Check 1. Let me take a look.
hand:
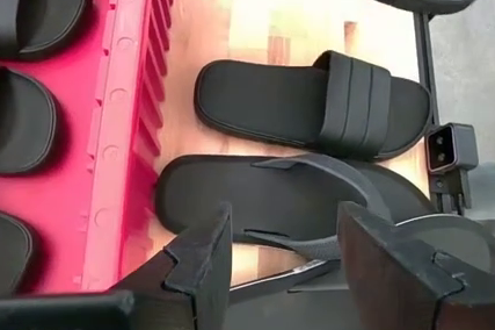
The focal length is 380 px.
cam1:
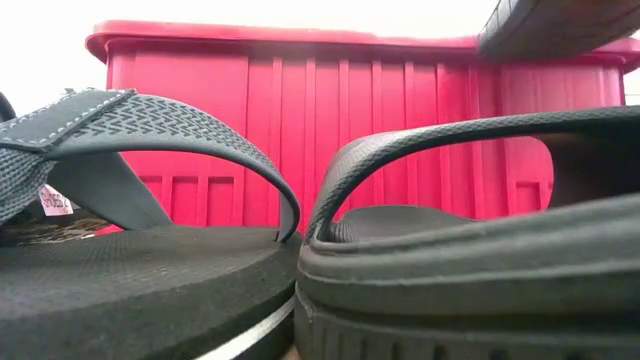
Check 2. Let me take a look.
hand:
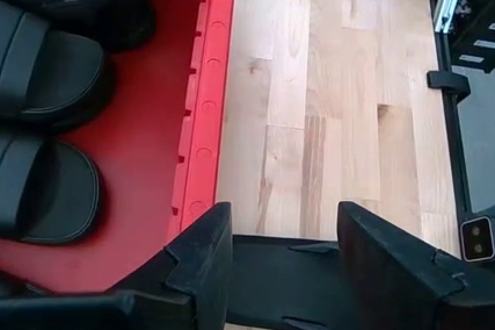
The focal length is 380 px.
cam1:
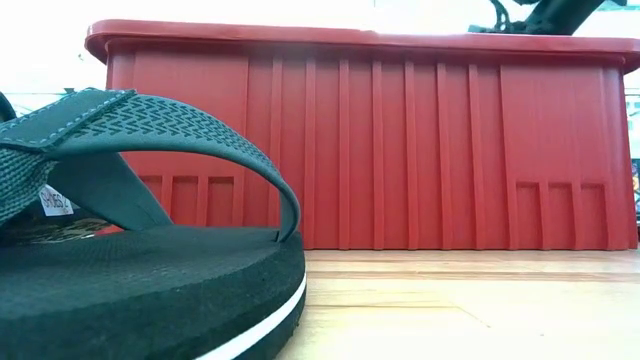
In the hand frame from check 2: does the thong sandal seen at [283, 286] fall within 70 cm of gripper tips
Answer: yes
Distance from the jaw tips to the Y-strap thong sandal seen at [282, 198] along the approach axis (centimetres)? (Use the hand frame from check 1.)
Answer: 24.4
